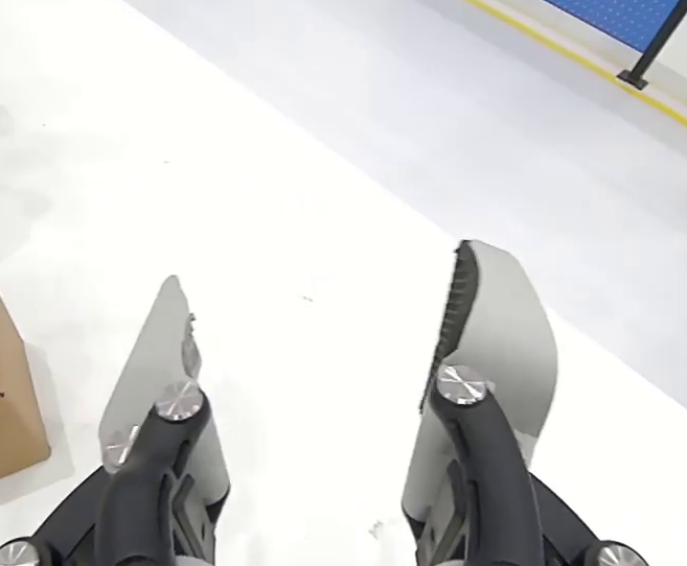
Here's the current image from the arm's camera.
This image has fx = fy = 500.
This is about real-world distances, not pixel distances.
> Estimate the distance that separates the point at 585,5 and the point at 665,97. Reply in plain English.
roughly 0.62 m
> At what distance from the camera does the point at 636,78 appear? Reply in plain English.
2.46 m.
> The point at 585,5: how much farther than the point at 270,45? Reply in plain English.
Depth difference is 0.62 m.
